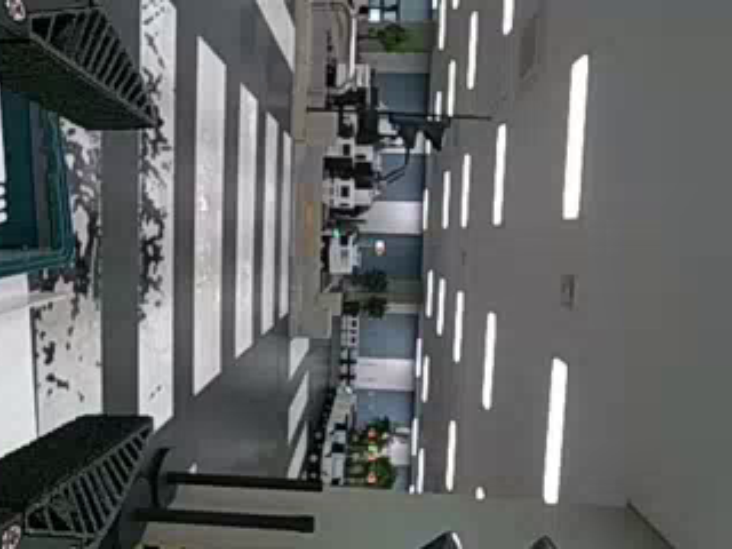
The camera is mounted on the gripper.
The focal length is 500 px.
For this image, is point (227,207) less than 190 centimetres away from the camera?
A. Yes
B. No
B.
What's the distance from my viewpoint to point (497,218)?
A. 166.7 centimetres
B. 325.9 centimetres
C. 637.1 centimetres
C.
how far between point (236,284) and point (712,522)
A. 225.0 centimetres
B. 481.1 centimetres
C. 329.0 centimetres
C.
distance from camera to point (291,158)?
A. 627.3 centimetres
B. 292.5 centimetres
A.
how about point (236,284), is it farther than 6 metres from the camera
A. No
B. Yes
A.
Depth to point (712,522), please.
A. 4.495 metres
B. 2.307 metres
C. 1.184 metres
B.
